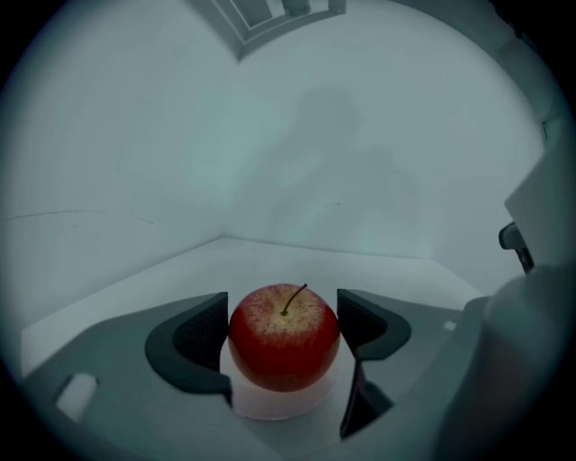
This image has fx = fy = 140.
From the viewpoint of this shot, is the point at (x=394, y=196) under 0.3 m away? Reply YES or NO.
NO
what depth is the apple at
About 0.06 m
Which is closest to the camera between the point at (x=201, y=150) and the point at (x=391, y=289)?
The point at (x=391, y=289)
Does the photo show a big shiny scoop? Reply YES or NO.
NO
